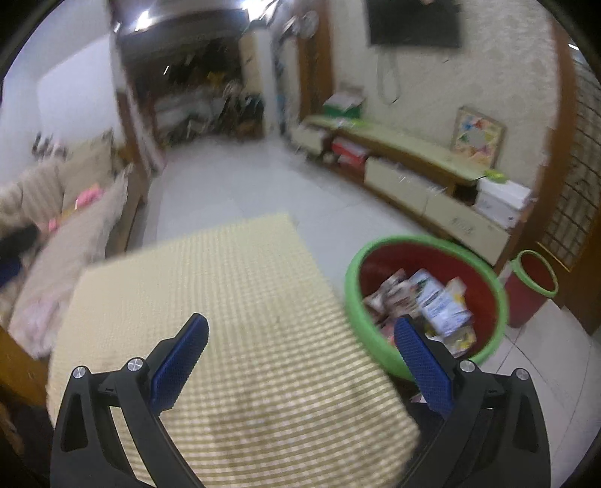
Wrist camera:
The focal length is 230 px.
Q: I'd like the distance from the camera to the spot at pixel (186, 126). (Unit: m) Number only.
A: 3.50
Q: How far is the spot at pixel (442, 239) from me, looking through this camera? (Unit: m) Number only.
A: 1.05
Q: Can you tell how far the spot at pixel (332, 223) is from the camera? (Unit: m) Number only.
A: 1.23
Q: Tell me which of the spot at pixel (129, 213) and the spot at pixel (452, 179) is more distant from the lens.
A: spot at pixel (129, 213)
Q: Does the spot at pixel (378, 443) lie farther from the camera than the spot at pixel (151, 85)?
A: No.
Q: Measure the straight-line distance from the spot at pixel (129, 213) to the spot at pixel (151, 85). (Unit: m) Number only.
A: 3.45
